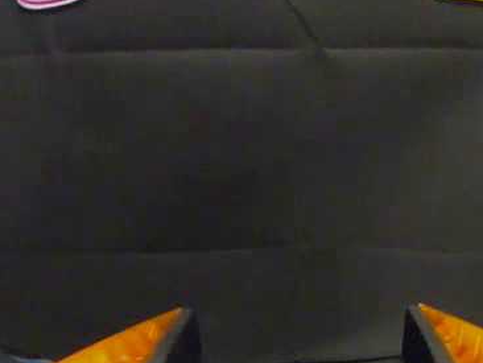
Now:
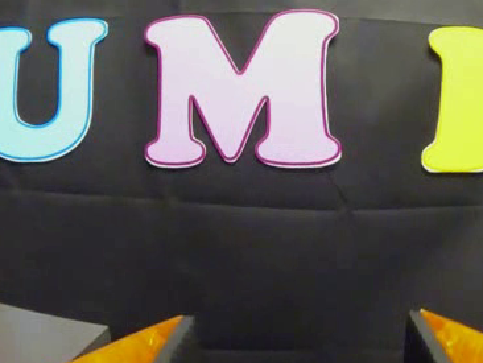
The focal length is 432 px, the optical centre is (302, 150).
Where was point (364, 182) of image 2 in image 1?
[341, 10]
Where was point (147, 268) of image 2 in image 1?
[39, 155]
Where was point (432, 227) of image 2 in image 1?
[439, 82]
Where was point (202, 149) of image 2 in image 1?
out of view
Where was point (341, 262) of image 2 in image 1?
[304, 130]
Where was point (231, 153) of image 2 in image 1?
out of view
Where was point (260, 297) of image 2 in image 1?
[192, 184]
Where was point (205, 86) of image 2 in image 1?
out of view
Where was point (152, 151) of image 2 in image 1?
out of view
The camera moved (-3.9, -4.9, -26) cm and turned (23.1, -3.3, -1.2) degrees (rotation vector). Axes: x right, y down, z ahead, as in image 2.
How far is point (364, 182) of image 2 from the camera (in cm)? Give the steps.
Match in image 1: (341, 10)
Lens distortion: too large to triangulate
Estimated depth ~ 75.7 cm
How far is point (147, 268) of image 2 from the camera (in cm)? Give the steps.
Match in image 1: (39, 155)
Lens distortion: too large to triangulate
Estimated depth ~ 74.9 cm
